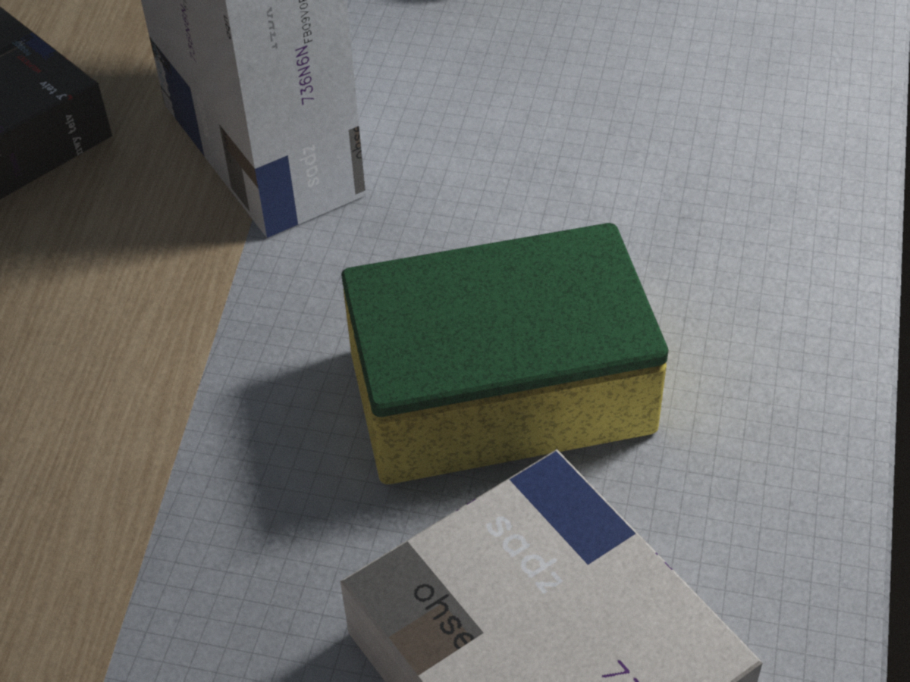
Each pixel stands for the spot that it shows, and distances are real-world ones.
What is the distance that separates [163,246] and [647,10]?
231 mm

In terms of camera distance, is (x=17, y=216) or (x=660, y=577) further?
(x=17, y=216)

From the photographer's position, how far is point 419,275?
1.490 feet

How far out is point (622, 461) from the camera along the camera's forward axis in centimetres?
45.5

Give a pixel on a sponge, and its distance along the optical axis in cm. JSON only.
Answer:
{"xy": [503, 351], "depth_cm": 43.2}

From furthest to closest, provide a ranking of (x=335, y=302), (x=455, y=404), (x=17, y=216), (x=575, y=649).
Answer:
(x=17, y=216)
(x=335, y=302)
(x=455, y=404)
(x=575, y=649)

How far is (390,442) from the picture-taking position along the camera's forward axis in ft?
1.421

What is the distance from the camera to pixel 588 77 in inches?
22.88

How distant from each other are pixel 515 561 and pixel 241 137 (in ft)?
0.614

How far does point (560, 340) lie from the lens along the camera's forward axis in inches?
17.11

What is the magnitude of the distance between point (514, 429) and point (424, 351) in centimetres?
3.7

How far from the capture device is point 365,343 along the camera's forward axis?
1.430 feet

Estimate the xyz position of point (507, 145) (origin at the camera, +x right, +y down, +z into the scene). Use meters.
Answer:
(0.020, -0.075, 0.555)

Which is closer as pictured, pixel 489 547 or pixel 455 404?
pixel 489 547

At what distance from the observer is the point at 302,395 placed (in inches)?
18.73

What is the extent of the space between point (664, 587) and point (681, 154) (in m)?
0.212

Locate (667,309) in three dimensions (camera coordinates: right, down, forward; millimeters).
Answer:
(73, -11, 497)

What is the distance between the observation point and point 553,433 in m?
0.448
